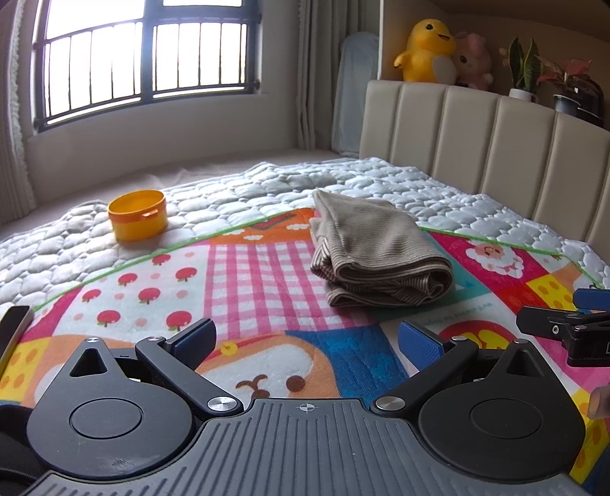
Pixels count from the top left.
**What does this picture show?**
It shows a robotic gripper facing a bed with a folded cloth on a colourful mat and a yellow-orange container nearby.

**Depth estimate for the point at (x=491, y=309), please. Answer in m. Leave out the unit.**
0.309

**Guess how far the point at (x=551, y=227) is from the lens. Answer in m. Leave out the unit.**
0.555

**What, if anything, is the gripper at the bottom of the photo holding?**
The gripper is open and holding nothing.

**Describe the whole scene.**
A folded striped brownish cloth lies on a colourful patchwork-style mat on top of a white quilted bed, with a yellow-orange container nearby. Behind the bed are a barred window, curtains and a padded cream headboard, with plush toys and plants above it. A dark gripper is at the bottom of the view, with part of another device at the right edge.

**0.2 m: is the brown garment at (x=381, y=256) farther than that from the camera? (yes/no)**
yes

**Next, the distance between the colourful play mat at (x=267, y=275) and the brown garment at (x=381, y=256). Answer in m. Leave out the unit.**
0.146

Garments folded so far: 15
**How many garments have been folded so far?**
15 garments

